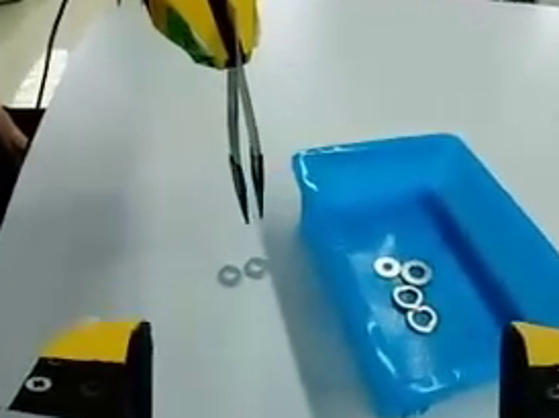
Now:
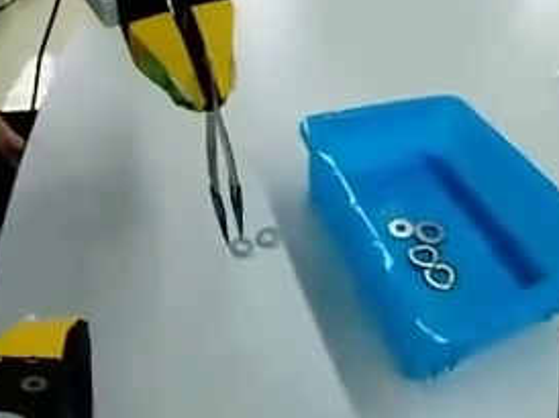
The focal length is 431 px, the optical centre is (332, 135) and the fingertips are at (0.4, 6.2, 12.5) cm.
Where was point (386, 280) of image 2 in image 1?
[368, 320]
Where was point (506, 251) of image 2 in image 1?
[492, 297]
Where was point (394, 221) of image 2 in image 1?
[381, 259]
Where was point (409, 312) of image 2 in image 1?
[387, 354]
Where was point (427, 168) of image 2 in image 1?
[420, 205]
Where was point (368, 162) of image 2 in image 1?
[361, 198]
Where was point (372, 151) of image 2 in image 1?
[366, 188]
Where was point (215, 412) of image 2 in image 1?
out of view
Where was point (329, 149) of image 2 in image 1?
[323, 184]
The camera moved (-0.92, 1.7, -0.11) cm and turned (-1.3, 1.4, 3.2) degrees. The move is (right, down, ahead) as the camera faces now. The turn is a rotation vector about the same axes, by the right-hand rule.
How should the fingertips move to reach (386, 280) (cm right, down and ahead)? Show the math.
In image 1: (368, 320)
Lens distortion: too large to triangulate
Estimated depth ≈ 18.4 cm
Right of the camera ≈ 2.4 cm
Down from the camera ≈ 6.5 cm
From the fingertips = (right, down, depth) - fingertips = (2.4, 6.5, 18.4) - (0.4, 6.2, 12.5) = (2.0, 0.3, 5.9) cm
Would closing now pinch that exact spot? no
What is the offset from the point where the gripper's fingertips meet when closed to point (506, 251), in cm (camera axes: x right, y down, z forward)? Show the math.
In image 1: (492, 297)
Lens distortion: too large to triangulate
Estimated depth ≈ 24.8 cm
Right of the camera ≈ 10.9 cm
Down from the camera ≈ 7.3 cm
From the fingertips = (right, down, depth) - fingertips = (10.9, 7.3, 24.8) - (0.4, 6.2, 12.5) = (10.5, 1.1, 12.3) cm
Would closing now pinch that exact spot? no
